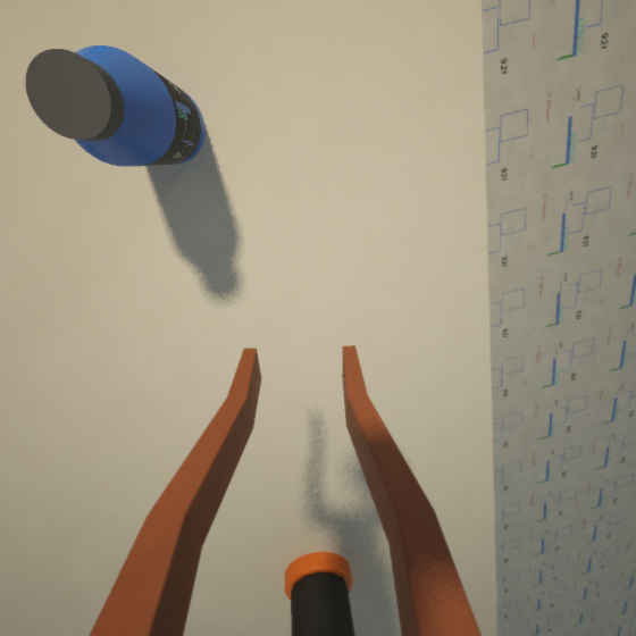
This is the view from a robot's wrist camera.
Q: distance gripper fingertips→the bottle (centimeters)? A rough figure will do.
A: Close to 13 cm.
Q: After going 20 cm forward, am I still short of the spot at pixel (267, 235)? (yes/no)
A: No.
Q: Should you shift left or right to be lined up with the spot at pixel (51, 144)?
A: The spot at pixel (51, 144)? left.
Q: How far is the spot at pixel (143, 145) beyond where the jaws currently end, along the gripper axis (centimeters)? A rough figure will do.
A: Approx. 7 cm.
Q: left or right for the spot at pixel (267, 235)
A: I'm going with left.
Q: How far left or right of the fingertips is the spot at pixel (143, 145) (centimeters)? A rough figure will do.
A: 8 cm to the left, roughly.
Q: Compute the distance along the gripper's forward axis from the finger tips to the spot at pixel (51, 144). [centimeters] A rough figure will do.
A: The spot at pixel (51, 144) is 17 cm ahead.
